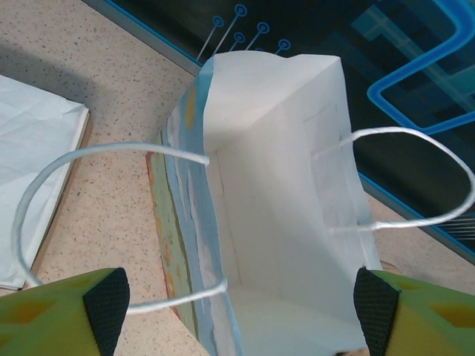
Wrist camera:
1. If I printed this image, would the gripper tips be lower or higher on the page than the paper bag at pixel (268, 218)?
lower
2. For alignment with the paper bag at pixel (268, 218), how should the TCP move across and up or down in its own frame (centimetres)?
right: 3.1 cm, down: 12.6 cm
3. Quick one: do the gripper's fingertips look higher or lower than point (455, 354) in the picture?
higher
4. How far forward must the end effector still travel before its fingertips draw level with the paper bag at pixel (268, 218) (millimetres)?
216 mm
